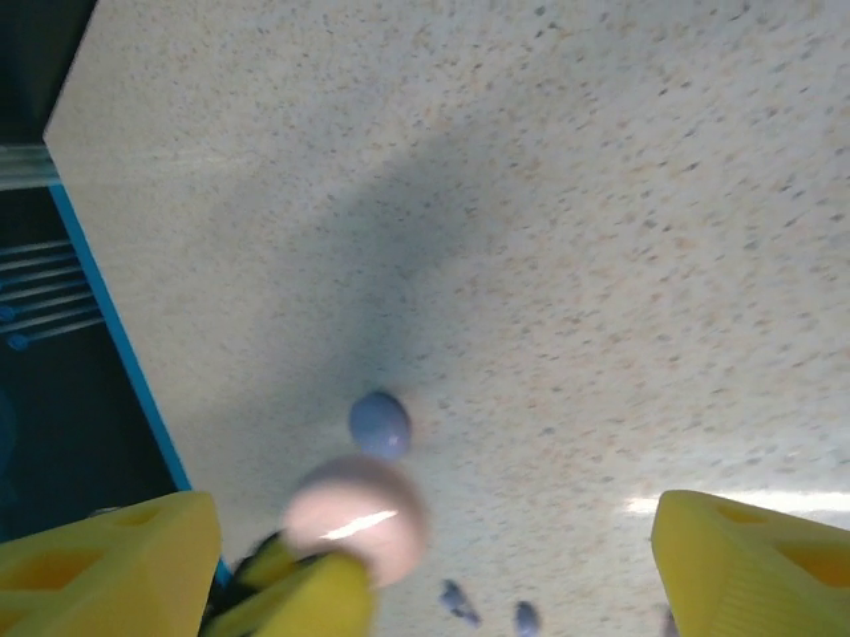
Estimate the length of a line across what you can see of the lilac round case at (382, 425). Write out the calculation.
True size: about 4.5 cm
Edge pixels: (349, 425), (411, 425)
Apparent size = 411 - 349 = 62 px
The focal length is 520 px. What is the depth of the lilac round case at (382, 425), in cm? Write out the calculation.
Distance = focal length * true size / apparent size = 520 * 4.5 / 62 = 37.7 cm
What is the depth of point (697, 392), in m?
0.232
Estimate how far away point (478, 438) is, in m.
0.322
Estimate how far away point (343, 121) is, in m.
0.317
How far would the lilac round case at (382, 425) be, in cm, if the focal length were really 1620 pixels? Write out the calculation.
Distance = focal length * true size / apparent size = 1620 * 4.5 / 62 = 117.6 cm
